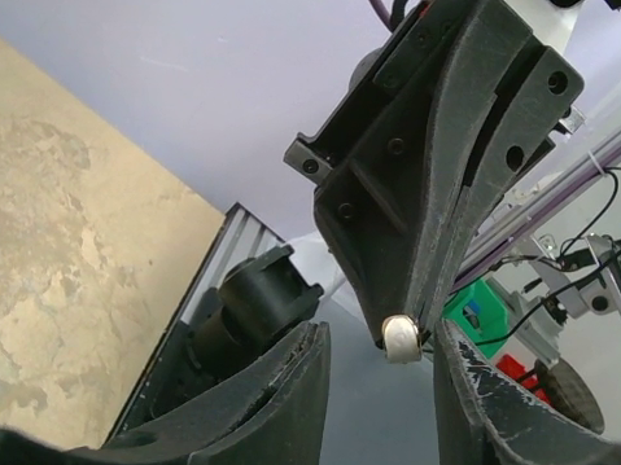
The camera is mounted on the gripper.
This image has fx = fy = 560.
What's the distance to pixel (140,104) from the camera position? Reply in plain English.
The distance from the camera to pixel (140,104) is 0.778 m.
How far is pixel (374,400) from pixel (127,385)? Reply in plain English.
The vector from pixel (374,400) to pixel (127,385) has a length of 0.346 m.
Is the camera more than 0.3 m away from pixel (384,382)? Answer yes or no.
Yes.
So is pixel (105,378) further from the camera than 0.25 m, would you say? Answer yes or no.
Yes.
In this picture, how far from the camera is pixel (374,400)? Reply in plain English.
Pixel (374,400) is at a depth of 0.749 m.
